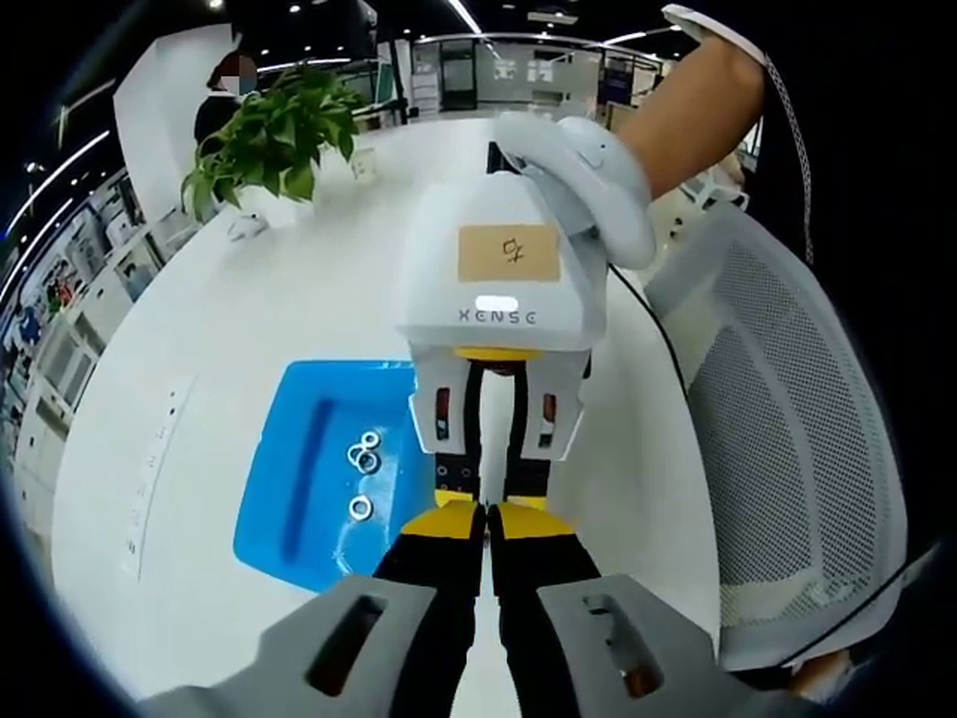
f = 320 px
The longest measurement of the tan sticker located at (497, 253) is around 2.4 cm.
